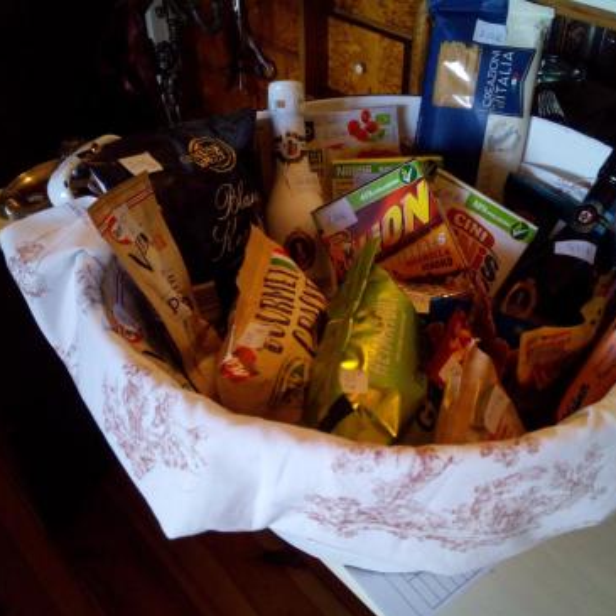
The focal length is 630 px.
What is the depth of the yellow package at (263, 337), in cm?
46.7
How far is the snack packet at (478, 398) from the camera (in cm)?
42.0
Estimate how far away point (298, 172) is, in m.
0.628
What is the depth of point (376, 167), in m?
0.641
